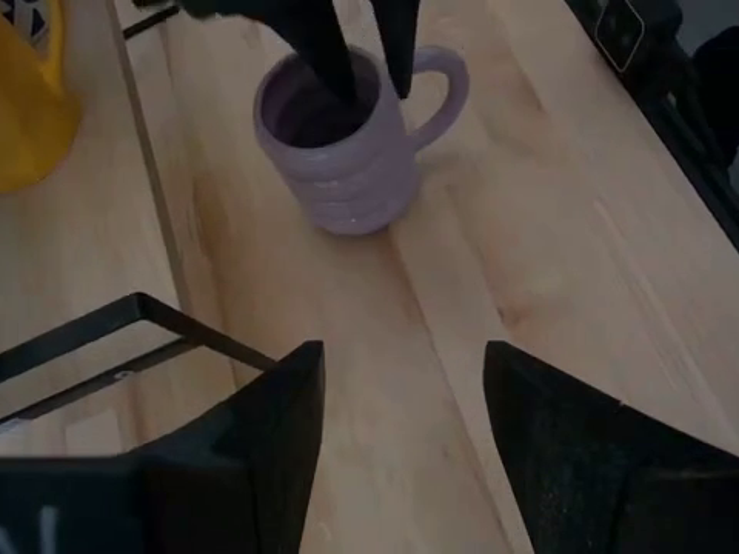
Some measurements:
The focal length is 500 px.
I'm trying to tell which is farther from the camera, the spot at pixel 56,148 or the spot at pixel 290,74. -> the spot at pixel 290,74
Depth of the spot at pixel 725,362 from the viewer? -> approximately 29.6 cm
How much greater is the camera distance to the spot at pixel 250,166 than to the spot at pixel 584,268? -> approximately 7.7 cm
